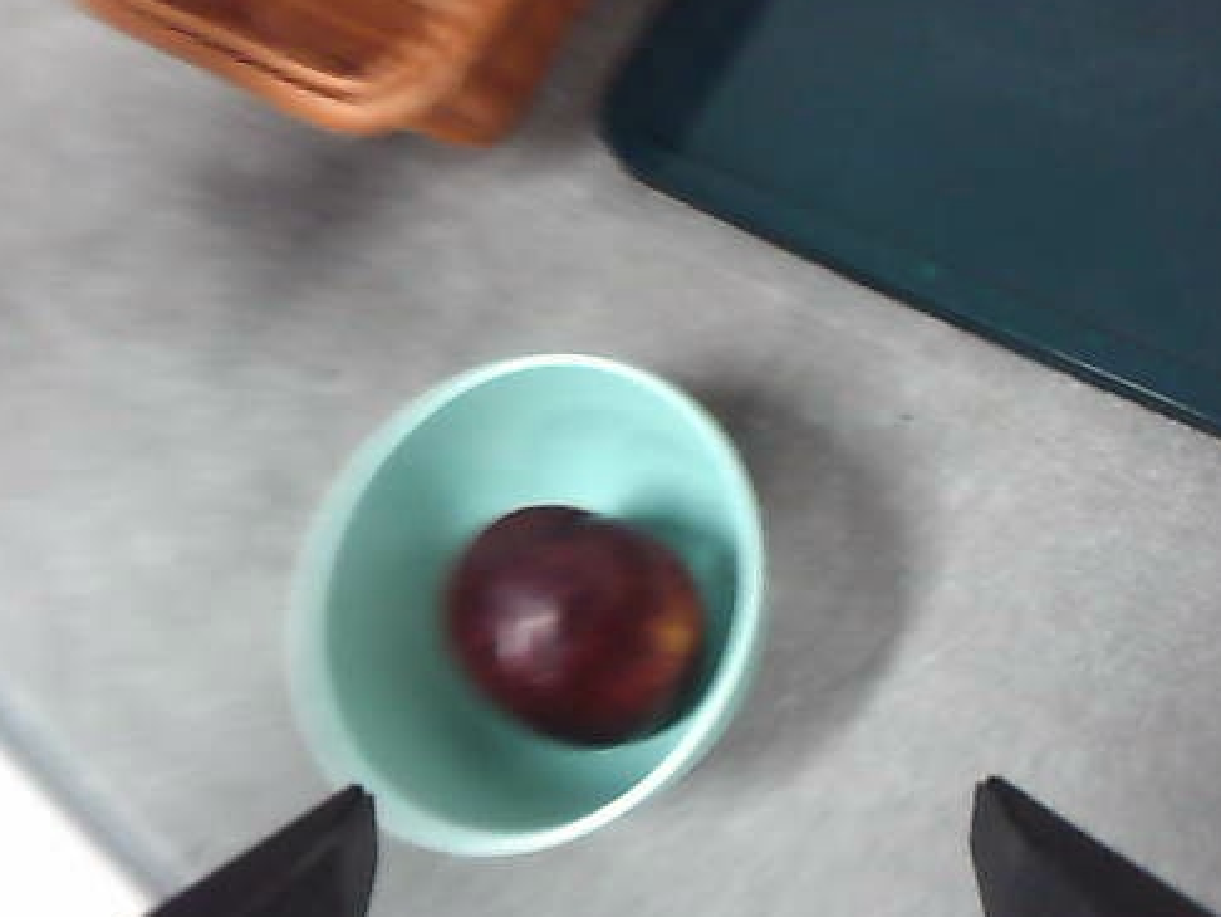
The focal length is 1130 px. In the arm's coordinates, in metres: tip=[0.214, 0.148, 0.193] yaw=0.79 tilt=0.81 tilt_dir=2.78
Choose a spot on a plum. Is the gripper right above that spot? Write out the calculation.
Plum: at (579, 626)
Going straight down, the gripper lands at: (951, 899)
Gap right in the picture ~ -0.069 m
Gap up in the picture ~ 0.057 m
Picture right, in the arm's axes = (cos(yaw), sin(yaw)) = (cos(0.79), sin(0.79)) = (0.704, 0.710)
Picture up, in the arm's axes = (-sin(yaw), cos(yaw)) = (-0.710, 0.704)
Move = gap right * picture right + gap up * picture up = -0.069 * (0.704, 0.710) + 0.057 * (-0.710, 0.704) = (-0.089, -0.009) m
New position = tip + move = (0.214, 0.148) + (-0.089, -0.009) = (0.125, 0.139) m
Distance to move = sqrt((-0.089)**2 + (-0.009)**2) = 0.089 m
Lined up (within 0.02 m)? 0.089 >= 0.02, so no
